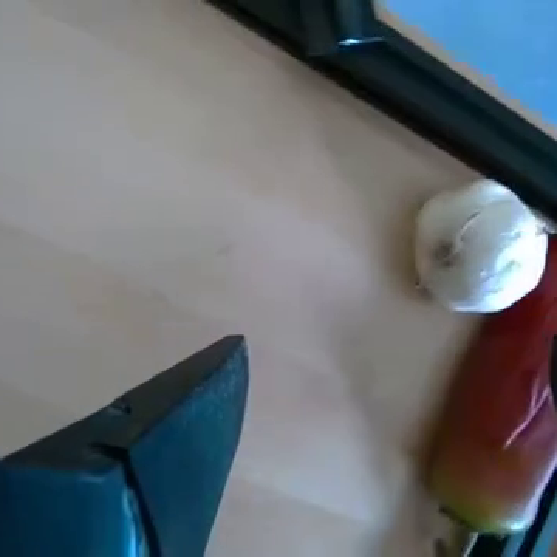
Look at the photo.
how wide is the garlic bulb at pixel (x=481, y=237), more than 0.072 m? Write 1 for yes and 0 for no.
0
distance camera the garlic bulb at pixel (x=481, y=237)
0.167 m
